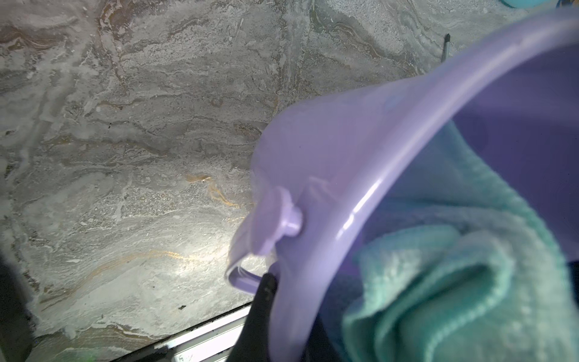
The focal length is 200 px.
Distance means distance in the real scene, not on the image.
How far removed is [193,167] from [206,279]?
0.125 m

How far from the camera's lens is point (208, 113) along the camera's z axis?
236 mm

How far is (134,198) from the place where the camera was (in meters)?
0.220

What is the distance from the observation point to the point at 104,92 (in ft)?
0.683

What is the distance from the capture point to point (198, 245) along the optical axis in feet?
0.776

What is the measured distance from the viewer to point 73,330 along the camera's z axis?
0.687ft

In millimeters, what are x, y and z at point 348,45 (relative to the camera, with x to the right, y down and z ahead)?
(86, -170, 284)

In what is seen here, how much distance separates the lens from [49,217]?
0.201m

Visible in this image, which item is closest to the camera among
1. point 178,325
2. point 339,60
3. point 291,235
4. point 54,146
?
point 291,235

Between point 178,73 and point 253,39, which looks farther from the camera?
point 253,39

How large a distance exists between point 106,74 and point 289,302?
10.69 inches

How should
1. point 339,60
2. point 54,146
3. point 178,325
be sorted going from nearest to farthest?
1. point 54,146
2. point 178,325
3. point 339,60

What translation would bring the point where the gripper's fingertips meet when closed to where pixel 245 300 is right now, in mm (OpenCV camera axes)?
(-51, 97, 157)

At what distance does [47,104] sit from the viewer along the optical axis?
196 mm

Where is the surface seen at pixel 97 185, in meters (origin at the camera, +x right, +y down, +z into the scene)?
(-0.197, 0.011, 0.211)

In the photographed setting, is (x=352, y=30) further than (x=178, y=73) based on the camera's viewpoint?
Yes

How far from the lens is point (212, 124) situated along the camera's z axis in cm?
23.7

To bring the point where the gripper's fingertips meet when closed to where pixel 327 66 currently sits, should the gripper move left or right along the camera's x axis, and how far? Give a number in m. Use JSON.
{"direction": "right", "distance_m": 0.055}

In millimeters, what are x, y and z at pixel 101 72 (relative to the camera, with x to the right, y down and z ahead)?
(-190, -97, 207)

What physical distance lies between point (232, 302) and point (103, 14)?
1.060 feet

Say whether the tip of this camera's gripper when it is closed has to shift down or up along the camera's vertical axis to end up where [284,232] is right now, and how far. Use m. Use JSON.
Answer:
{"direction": "up", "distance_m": 0.033}

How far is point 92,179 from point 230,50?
198 mm

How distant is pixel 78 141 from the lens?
204 millimetres

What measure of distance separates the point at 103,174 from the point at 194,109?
112mm

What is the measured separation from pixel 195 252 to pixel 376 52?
352mm

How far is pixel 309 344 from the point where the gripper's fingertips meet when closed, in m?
0.034
